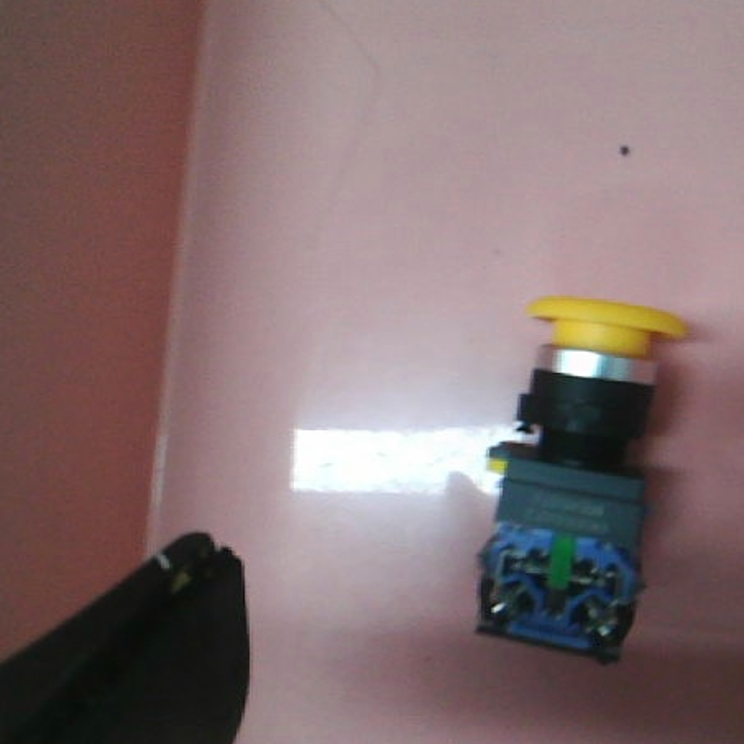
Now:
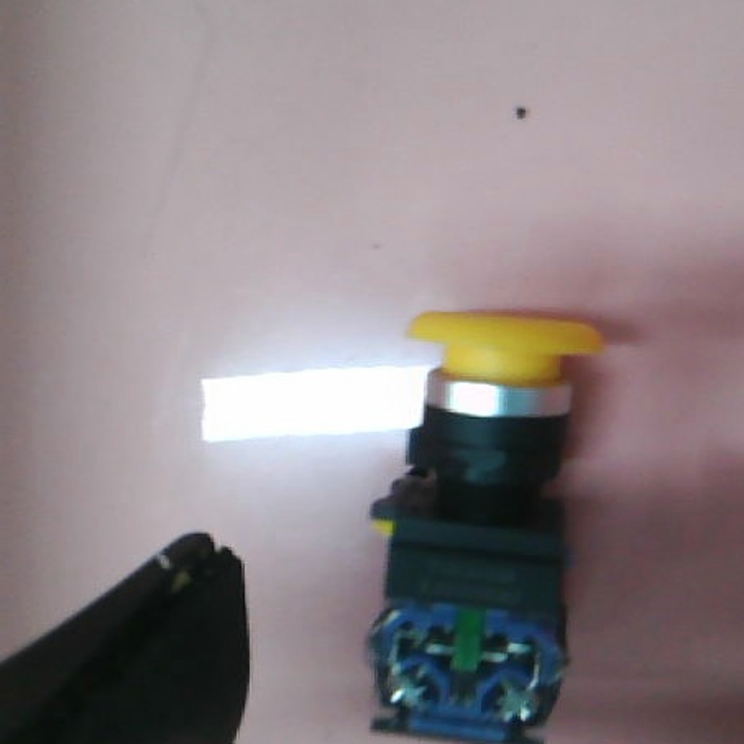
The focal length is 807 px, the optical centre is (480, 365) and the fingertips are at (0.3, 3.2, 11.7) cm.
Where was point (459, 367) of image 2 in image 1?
[565, 338]
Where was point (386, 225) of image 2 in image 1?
[508, 236]
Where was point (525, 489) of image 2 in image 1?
[615, 445]
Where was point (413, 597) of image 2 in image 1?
[517, 522]
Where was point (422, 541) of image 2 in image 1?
[528, 479]
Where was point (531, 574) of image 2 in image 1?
[617, 510]
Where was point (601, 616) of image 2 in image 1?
[669, 574]
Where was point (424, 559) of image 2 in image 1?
[529, 492]
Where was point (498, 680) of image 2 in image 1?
[584, 599]
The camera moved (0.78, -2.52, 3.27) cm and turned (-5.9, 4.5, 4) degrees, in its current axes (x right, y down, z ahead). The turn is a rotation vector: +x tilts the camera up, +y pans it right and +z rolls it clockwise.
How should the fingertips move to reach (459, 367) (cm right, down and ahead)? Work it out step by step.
Match in image 1: (565, 338)
Lens distortion: small
Corrected for the turn = (565, 338) rotated by (5.9, -4.5, -4) degrees = (497, 251)
Parallax in y = 251 - 367 = -116 px
Pixels from centre = 251 - 365 = -114 px
Depth = (focal length · move down - pixels from centre · move ahead) / parallax = (807 · (-2.52) - (-114) · 3.27) / (-116) = (-2033.64 - (-372.78)) / (-116) = -1660.86 / (-116) = 14.3 cm
Right of the camera = (x - centre x) · depth / focal length = (459 - 480) · 14.3 / 807 = -0.4 cm
Down from the camera = (y - centre y) · depth / focal length = (367 - 365) · 14.3 / 807 = 0.0 cm
From the fingertips = (right, down, depth) - fingertips = (-0.4, 0.0, 14.3) - (0.3, 3.2, 11.7) = (-0.7, -3.2, 2.6) cm
Between the fingers? no
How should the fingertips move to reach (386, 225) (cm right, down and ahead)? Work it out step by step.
Match in image 1: (508, 236)
Lens distortion: small
Corrected for the turn = (508, 236) rotated by (5.9, -4.5, -4) degrees = (432, 149)
Parallax in y = 149 - 225 = -76 px
Pixels from centre = 149 - 365 = -216 px
Depth = (focal length · move down - pixels from centre · move ahead) / parallax = (807 · (-2.52) - (-216) · 3.27) / (-76) = (-2033.64 - (-706.32)) / (-76) = -1327.32 / (-76) = 17.5 cm
Right of the camera = (x - centre x) · depth / focal length = (386 - 480) · 17.5 / 807 = -2.0 cm
Down from the camera = (y - centre y) · depth / focal length = (225 - 365) · 17.5 / 807 = -3.0 cm
From the fingertips = (right, down, depth) - fingertips = (-2.0, -3.0, 17.5) - (0.3, 3.2, 11.7) = (-2.3, -6.2, 5.8) cm
Between the fingers? no
